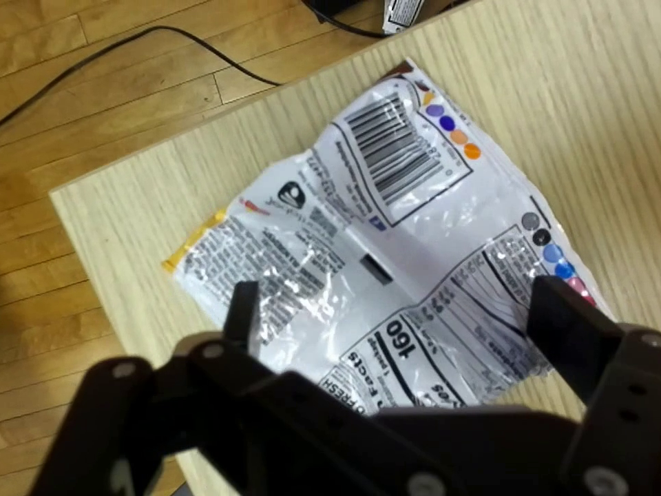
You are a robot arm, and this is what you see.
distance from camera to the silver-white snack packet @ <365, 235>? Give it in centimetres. 15.7 cm
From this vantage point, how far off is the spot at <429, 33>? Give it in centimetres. 18.3 cm
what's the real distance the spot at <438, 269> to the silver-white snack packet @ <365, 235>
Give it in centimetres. 2.5 cm
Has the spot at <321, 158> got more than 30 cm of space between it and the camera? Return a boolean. false
